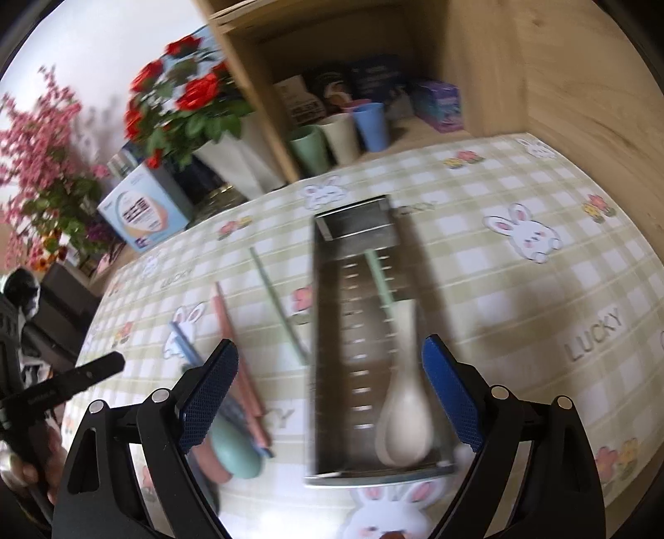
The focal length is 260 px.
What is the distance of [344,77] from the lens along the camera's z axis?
496 mm

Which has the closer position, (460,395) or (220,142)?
(460,395)

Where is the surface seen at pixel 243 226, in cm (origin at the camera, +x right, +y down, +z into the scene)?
(-15.5, -9.1, 45.2)

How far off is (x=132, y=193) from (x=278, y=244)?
54.5 cm

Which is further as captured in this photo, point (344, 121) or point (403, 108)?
point (403, 108)

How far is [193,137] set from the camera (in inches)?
14.12

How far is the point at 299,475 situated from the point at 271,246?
0.30 meters

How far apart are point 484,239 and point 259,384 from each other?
289 millimetres

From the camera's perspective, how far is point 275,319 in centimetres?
28.2

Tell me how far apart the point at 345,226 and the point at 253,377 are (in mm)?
210

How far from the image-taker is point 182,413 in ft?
0.21

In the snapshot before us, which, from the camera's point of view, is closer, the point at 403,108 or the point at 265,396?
the point at 265,396

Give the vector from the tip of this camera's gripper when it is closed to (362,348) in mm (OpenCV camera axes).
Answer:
(31, 30, 95)

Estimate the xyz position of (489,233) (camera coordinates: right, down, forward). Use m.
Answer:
(0.188, -0.050, 0.253)

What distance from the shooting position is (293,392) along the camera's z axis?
0.22m

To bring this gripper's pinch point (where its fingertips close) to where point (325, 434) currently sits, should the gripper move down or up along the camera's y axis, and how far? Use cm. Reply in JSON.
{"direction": "down", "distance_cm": 7.9}

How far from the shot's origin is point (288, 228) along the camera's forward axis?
39.2 cm

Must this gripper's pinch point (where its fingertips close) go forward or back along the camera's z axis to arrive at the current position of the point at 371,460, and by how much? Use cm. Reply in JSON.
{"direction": "forward", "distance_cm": 2.8}

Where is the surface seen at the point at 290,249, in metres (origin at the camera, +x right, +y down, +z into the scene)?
(-0.052, -0.036, 0.355)

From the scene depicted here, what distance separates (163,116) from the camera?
1.057ft

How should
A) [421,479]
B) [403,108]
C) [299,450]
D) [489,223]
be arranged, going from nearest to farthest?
[421,479], [299,450], [489,223], [403,108]

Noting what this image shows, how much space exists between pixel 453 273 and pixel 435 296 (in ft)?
0.11

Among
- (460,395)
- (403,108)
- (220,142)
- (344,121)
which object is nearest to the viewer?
(460,395)

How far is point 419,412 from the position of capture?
0.504ft

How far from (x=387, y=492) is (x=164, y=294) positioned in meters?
0.46

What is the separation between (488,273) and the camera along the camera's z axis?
0.735 ft

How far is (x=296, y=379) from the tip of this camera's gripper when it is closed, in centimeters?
11.9
